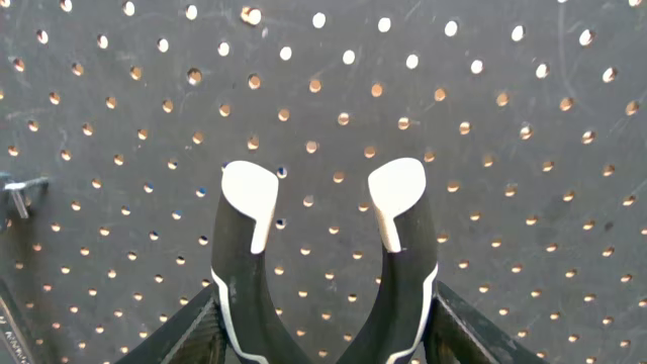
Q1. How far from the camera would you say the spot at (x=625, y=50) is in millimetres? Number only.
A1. 129

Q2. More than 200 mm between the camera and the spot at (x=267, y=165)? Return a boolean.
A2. False

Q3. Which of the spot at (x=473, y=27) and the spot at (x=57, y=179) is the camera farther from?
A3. spot at (x=57, y=179)

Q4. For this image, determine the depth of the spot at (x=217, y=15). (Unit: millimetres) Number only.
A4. 131

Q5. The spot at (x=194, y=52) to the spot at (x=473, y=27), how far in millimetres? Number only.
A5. 114

